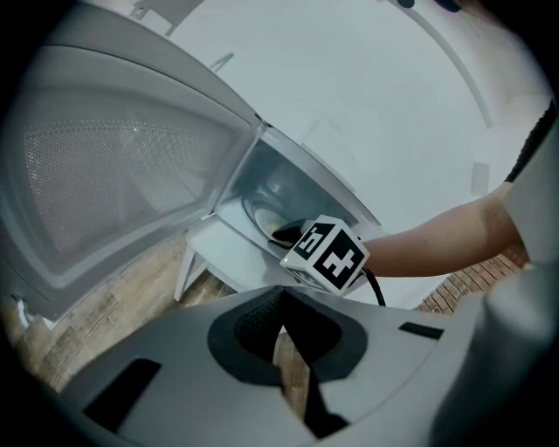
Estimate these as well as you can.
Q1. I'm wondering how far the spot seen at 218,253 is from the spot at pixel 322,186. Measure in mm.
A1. 249 mm

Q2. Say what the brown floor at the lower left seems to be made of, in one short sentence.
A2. It seems to be made of wood or a wood-look material.

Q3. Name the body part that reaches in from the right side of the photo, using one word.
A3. Arm

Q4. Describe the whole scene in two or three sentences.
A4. A wide-angle view from a gripper shows an open appliance, likely a microwave, with its door with a perforated mesh window swung out to the left. A person's arm reaches in from the right beside a white cube with black square markings. Pale surfaces fill the background, and brown flooring shows below.

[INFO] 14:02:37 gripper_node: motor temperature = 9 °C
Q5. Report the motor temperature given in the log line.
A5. 9 °C

